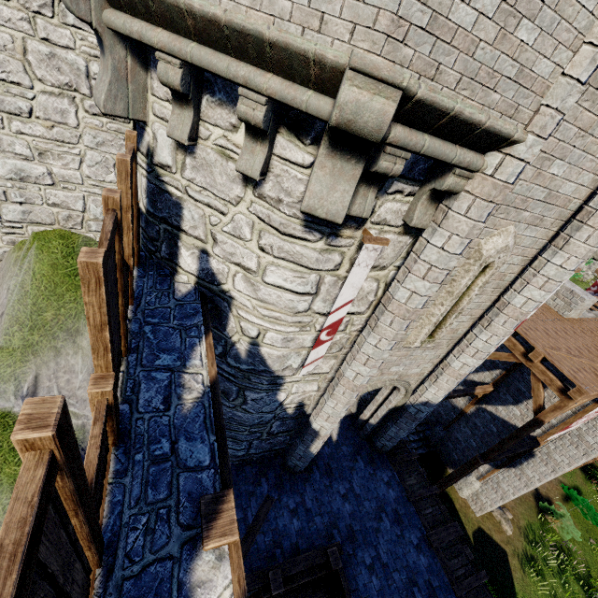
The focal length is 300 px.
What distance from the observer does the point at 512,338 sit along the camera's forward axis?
1005cm

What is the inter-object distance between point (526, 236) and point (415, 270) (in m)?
2.49

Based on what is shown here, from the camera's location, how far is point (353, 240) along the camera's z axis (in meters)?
4.07

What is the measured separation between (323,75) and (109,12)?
2569mm

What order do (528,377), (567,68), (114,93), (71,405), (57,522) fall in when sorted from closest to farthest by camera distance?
(57,522), (567,68), (114,93), (71,405), (528,377)

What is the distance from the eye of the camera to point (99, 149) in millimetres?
5820

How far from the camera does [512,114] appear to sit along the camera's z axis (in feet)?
9.74

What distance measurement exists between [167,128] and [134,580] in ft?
14.7

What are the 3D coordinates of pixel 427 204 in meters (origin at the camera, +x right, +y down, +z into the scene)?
(1.66, -1.23, 3.87)

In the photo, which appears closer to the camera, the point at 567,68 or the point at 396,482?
the point at 567,68

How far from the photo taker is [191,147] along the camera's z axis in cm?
390

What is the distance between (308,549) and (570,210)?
8.65 m

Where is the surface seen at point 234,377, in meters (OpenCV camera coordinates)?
(-1.23, 1.49, 5.72)

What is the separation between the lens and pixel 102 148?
5824 mm

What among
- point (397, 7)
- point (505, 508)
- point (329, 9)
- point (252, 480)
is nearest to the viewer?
point (397, 7)

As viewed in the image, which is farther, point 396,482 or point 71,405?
point 396,482

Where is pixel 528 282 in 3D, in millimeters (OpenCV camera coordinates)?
(4264, -304, 5559)

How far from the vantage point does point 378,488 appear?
848 centimetres

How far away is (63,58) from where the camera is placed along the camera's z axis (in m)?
4.88

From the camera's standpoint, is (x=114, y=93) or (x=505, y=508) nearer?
(x=114, y=93)

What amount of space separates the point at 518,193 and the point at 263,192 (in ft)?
12.1

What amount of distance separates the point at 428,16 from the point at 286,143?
1.62 metres

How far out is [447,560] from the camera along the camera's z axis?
7.60 meters
